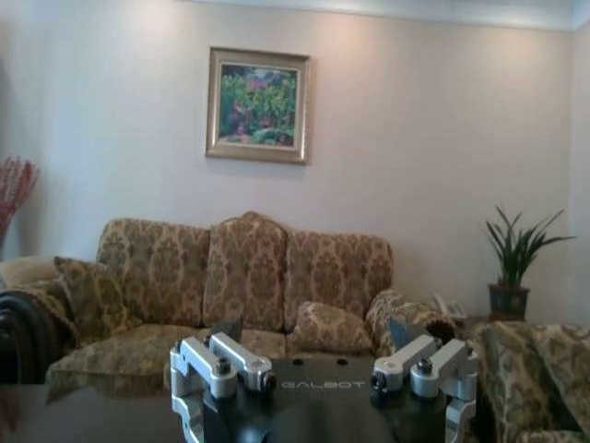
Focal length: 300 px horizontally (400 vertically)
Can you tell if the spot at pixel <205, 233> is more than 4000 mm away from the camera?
Nope.
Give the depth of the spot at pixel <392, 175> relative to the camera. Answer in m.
2.386 m.
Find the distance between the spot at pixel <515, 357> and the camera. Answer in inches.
45.9 in.
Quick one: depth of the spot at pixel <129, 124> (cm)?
233.3 cm.
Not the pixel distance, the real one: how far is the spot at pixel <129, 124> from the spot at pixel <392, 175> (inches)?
82.3 in.
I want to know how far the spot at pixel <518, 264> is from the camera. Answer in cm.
216.2 cm.
